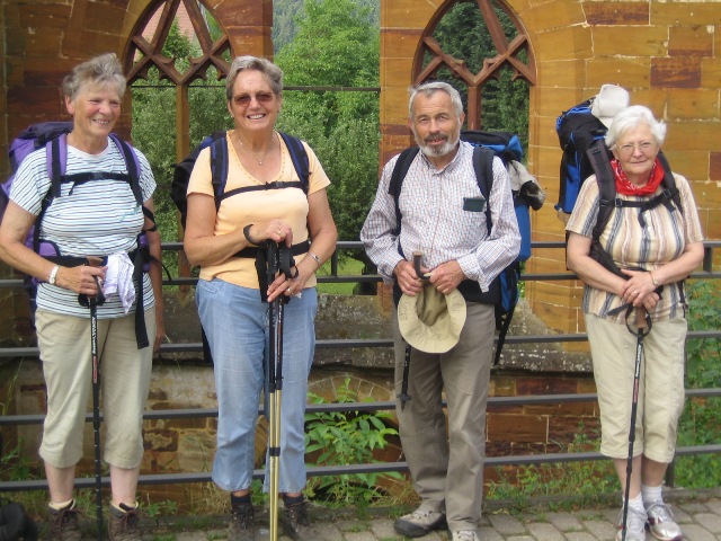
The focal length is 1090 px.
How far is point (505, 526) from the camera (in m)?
4.512
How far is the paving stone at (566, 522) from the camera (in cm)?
455.1
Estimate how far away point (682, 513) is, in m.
4.617
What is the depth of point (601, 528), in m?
4.488
